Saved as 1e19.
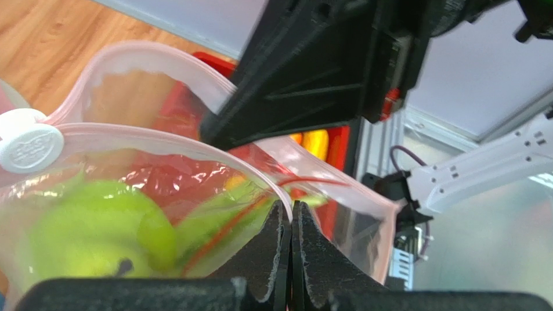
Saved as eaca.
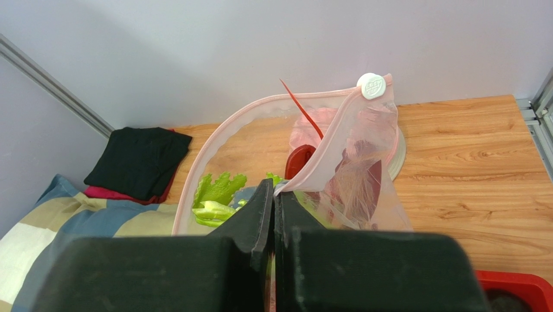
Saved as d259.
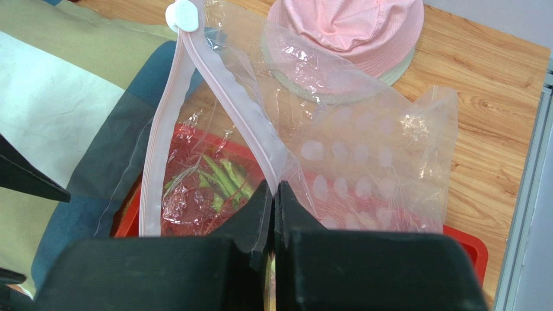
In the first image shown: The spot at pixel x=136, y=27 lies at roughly 72 cm from the camera.
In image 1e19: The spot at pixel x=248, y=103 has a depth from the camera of 17 cm.
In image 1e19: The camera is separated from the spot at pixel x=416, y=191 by 52 cm.
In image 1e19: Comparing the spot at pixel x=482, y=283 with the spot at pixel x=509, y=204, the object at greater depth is the spot at pixel x=509, y=204.
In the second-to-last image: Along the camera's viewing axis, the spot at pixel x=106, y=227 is 54 cm out.
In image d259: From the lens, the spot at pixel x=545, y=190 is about 47 cm away.
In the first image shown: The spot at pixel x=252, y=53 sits 17 cm from the camera.
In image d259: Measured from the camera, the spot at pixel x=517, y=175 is 44 cm away.
